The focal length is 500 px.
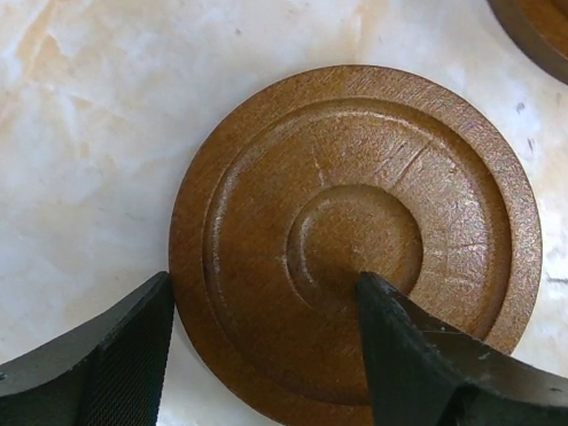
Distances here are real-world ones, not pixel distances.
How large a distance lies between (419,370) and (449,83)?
9.9cm

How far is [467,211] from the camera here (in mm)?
149

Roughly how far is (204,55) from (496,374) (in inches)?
4.81

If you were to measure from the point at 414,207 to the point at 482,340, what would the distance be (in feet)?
0.149

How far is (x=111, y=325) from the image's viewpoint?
9.8cm

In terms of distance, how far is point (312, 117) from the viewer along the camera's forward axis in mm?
148

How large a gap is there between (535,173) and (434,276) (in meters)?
0.047

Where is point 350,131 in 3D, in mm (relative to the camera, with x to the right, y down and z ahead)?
(19, -24, 147)

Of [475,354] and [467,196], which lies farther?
[467,196]

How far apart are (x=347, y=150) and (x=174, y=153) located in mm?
53

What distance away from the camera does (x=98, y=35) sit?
0.154 m

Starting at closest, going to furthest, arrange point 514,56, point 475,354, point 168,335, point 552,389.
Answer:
1. point 552,389
2. point 475,354
3. point 168,335
4. point 514,56

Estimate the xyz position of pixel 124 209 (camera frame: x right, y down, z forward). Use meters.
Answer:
(-0.050, -0.001, 0.154)

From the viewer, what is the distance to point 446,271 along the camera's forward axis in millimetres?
150

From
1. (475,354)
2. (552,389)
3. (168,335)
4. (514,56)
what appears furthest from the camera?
(514,56)

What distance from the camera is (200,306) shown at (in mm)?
147

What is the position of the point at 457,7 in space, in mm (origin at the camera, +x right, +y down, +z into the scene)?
(54, -64, 157)

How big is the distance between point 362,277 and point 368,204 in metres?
0.022

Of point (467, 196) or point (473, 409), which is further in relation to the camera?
point (467, 196)

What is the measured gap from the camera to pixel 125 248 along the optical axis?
0.154 m

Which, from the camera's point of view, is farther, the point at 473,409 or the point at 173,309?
the point at 173,309

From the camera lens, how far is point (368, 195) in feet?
0.487

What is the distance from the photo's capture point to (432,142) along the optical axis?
14.8 centimetres
